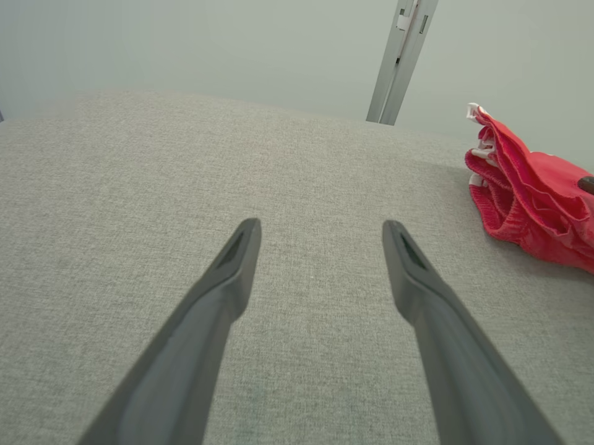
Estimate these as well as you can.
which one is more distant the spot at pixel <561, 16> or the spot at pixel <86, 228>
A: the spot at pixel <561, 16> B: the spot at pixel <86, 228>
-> A
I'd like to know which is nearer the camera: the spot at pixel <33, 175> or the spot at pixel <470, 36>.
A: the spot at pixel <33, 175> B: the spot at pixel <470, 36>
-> A
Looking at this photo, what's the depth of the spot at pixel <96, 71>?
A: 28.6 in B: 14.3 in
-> A
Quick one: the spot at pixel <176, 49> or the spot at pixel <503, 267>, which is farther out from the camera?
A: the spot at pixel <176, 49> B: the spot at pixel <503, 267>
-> A
